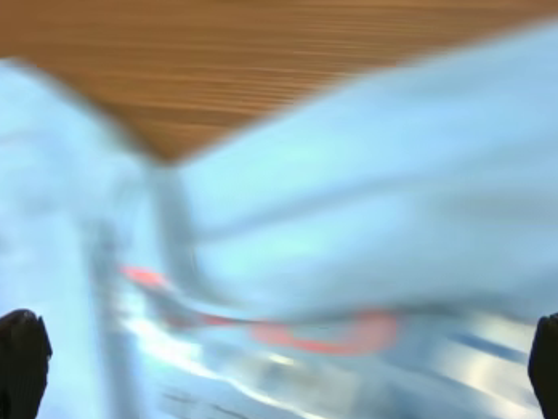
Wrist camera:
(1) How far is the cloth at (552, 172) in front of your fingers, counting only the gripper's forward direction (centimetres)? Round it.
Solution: 19
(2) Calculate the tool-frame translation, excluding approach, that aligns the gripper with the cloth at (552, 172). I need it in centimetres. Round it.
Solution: right by 15, down by 6
